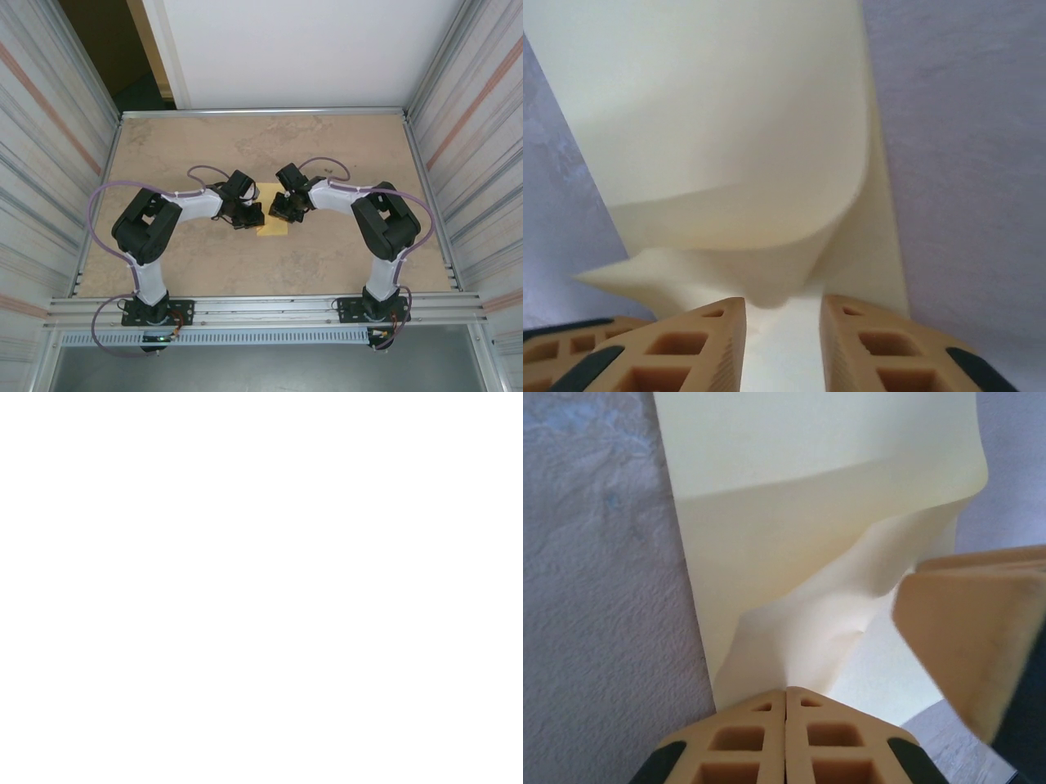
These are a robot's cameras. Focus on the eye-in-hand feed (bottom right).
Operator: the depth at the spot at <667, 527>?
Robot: 6.1 cm
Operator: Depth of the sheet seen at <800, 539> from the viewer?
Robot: 7.8 cm
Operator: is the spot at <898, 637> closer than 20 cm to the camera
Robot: yes
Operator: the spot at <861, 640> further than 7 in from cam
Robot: no
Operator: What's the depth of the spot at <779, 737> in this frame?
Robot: 6.5 cm
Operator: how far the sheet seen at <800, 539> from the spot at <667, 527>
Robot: 3.2 cm
